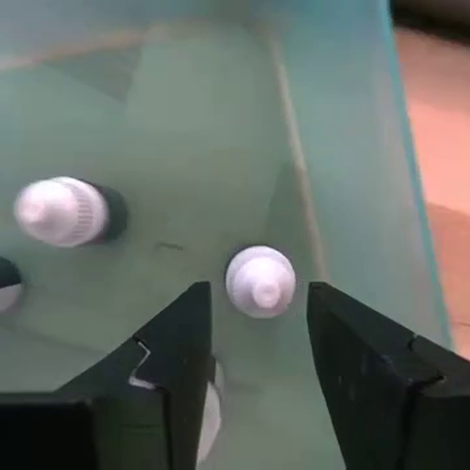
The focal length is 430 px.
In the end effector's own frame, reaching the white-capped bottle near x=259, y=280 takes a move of 0 centimetres left, 1 centimetre up and 1 centimetre back.
